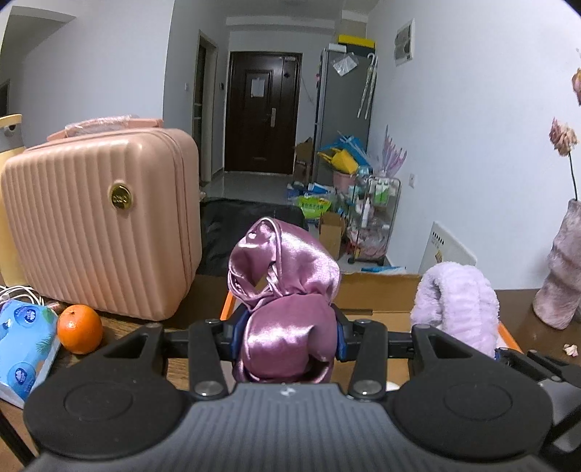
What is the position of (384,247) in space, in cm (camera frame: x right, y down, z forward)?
(72.9, 3.4, 200.6)

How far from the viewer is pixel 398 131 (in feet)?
6.035

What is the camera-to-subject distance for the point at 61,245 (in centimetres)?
25.7

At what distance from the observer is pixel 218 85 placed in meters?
3.566

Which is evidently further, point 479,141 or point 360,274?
point 479,141

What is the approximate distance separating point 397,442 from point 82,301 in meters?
0.409

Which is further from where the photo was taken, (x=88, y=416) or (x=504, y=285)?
(x=504, y=285)

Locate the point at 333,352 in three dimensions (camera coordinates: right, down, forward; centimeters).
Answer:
(1.8, 4.4, 10.2)

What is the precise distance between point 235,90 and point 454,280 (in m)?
4.677

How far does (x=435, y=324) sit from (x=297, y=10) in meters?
4.389

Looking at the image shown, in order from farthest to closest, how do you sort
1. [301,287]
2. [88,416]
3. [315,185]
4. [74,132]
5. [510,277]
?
[315,185] → [510,277] → [74,132] → [301,287] → [88,416]

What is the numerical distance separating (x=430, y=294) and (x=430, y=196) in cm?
138.7

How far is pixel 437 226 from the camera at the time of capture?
1264 mm

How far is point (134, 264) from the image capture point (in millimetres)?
270

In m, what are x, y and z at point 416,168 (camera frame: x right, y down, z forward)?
(0.810, -0.470, 1.550)

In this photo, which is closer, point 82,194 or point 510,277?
point 82,194

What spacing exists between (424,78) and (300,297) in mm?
1827

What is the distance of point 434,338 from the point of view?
0.086m

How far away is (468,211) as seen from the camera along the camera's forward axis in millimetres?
1009

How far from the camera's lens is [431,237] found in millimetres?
1310

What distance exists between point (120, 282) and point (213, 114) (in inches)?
156.50

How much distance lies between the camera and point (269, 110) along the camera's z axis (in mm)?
4126

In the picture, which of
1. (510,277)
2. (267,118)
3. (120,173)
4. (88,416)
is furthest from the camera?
(267,118)
